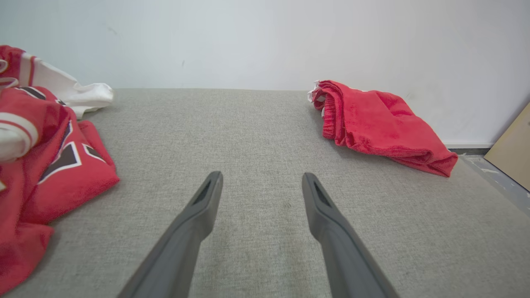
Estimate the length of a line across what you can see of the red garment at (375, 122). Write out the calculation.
Physical size: about 16.3 cm
Opposite edges: (313, 104), (441, 142)
Size in pixels = sqrt((441 - 313)^2 + (142 - 104)^2) = 134 px
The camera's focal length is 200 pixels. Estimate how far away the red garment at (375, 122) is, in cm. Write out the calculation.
Depth = focal length * physical size / size in pixels = 200 * 16.3 / 134 = 24.3 cm
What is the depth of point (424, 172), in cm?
22.5
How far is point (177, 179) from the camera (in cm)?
18.0
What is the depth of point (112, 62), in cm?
51.4
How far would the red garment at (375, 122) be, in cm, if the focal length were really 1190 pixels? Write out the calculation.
Depth = focal length * physical size / size in pixels = 1190 * 16.3 / 134 = 144.8 cm
